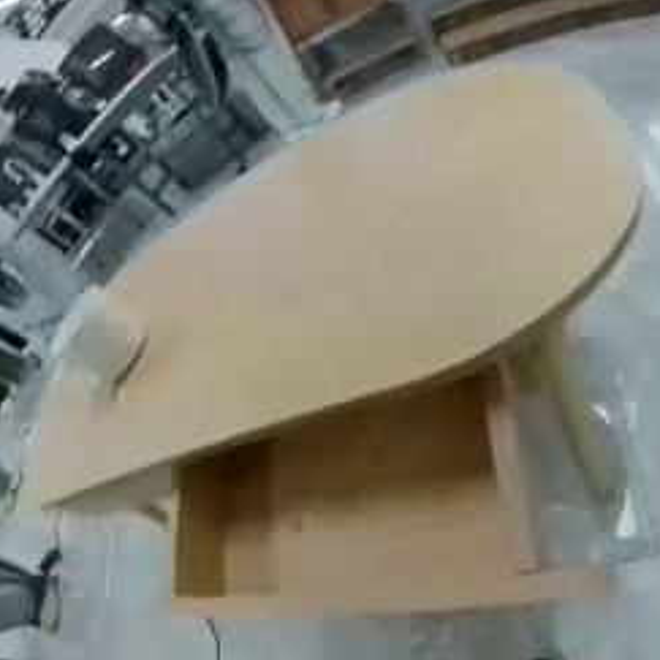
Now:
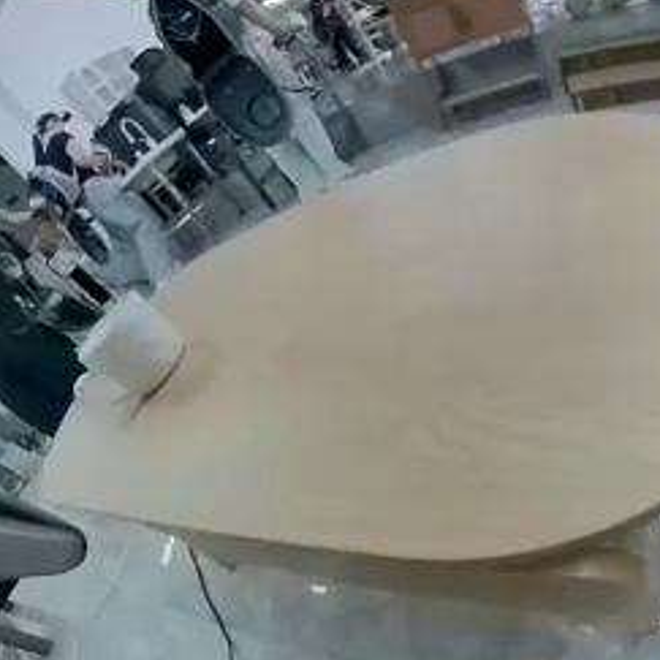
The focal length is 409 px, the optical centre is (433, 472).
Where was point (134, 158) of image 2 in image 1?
[24, 197]
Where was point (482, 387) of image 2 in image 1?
[424, 268]
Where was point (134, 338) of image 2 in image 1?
[104, 323]
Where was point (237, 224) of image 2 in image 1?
[141, 236]
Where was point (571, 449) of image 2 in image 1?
[497, 285]
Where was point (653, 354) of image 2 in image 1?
[540, 218]
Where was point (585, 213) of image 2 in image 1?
[475, 140]
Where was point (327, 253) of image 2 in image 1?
[265, 218]
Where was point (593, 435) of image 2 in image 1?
[509, 274]
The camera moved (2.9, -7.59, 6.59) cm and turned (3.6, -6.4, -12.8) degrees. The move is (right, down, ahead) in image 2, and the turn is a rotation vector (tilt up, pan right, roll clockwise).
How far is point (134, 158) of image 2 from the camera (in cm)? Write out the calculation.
Same point in image 1: (24, 197)
Lens distortion: too large to triangulate
Depth: about 232.8 cm
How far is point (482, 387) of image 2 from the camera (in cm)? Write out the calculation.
Same point in image 1: (424, 268)
Lens distortion: too large to triangulate
Depth: about 21.1 cm
